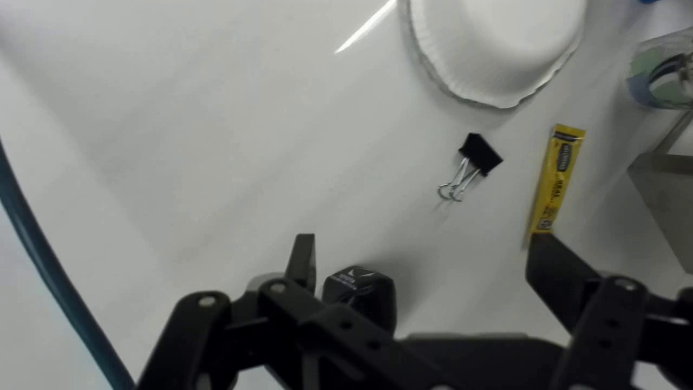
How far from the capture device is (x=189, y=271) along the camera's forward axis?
0.893 ft

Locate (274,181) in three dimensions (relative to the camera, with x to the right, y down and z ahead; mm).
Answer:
(-52, -11, 279)

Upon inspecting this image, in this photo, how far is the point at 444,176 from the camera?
32.3 centimetres

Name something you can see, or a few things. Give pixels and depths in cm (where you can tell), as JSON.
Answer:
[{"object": "yellow packet", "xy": [558, 178], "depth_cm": 35.4}, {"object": "cable", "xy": [48, 277]}, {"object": "binder clip", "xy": [480, 155], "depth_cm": 32.0}]

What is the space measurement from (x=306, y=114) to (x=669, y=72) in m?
0.300

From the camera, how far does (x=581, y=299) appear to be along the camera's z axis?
0.124 m

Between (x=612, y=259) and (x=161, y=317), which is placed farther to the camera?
(x=612, y=259)

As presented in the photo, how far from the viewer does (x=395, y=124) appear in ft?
0.985

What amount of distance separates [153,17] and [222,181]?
10.6 centimetres

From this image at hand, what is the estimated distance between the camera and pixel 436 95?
1.005ft

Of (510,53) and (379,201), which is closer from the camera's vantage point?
(510,53)

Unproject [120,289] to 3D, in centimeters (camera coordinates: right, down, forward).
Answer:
(-14.9, 6.0, 26.0)

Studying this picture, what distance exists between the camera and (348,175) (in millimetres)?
296

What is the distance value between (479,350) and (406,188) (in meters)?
0.226

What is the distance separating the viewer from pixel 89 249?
250 millimetres

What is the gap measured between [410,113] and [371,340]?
0.787 ft

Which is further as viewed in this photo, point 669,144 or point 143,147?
point 669,144

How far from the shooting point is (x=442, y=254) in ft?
1.103
